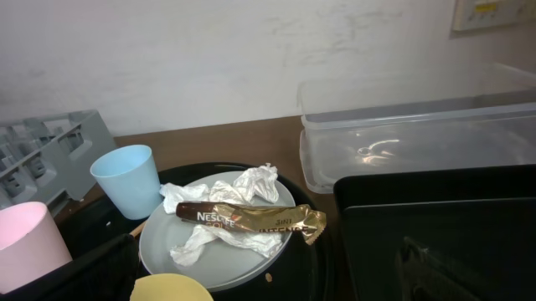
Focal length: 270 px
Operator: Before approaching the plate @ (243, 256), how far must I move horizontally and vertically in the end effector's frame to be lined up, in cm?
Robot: Left by 2.5 centimeters, down by 15.9 centimeters
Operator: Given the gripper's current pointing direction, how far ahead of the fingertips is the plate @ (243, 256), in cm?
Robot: 15.0 centimeters
